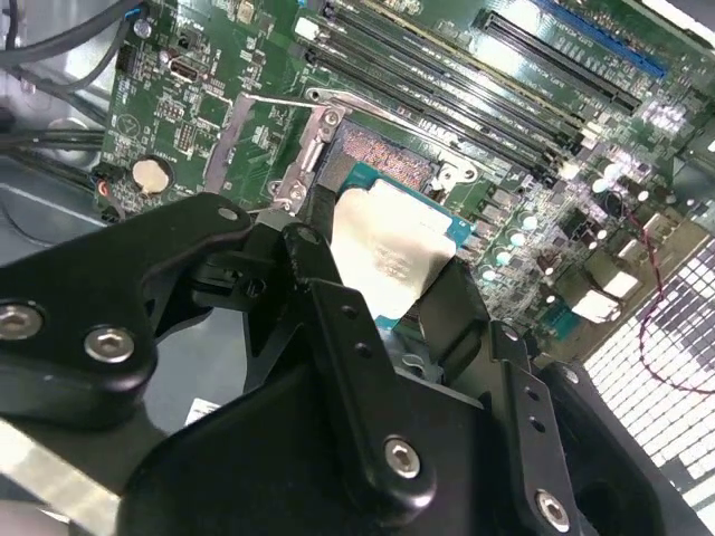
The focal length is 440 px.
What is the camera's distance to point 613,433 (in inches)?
3.75

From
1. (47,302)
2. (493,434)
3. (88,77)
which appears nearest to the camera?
(47,302)

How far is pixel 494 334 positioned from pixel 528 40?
16.3 centimetres

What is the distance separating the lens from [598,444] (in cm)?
9.6

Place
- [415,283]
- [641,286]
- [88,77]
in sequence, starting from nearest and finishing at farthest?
[415,283] → [88,77] → [641,286]

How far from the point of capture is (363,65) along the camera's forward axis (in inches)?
8.58

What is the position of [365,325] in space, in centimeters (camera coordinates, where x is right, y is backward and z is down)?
(0.2, -8.5, 1.1)

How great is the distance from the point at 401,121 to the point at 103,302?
196mm

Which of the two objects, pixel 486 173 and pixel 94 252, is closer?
pixel 94 252

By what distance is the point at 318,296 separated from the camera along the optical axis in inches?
3.39

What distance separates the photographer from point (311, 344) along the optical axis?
8.3 centimetres

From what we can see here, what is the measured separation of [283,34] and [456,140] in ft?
0.34

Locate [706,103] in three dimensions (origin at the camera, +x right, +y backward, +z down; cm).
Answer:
(18.0, -22.5, -8.3)

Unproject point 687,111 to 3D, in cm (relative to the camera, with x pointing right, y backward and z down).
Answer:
(17.3, -22.7, -8.0)

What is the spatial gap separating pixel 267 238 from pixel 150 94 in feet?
0.55

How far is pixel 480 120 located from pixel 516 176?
40 mm

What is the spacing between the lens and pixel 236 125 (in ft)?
0.60

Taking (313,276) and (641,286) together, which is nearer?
(313,276)

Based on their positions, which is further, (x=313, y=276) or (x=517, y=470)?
(x=313, y=276)

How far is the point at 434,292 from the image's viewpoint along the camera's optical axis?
0.492ft

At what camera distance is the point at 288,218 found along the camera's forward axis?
127 millimetres

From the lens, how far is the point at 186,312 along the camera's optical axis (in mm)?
98

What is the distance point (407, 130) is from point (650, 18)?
0.11 metres
